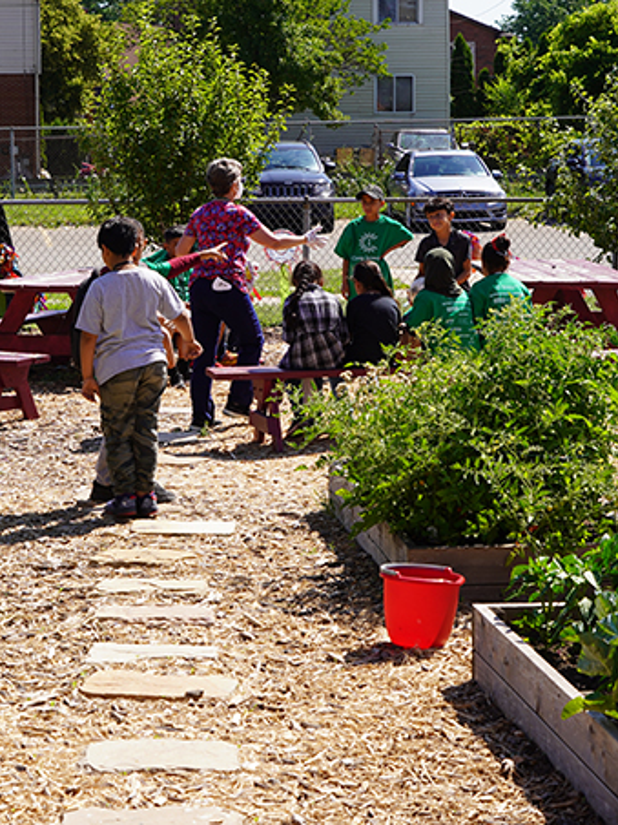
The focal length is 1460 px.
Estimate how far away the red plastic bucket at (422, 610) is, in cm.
522.3
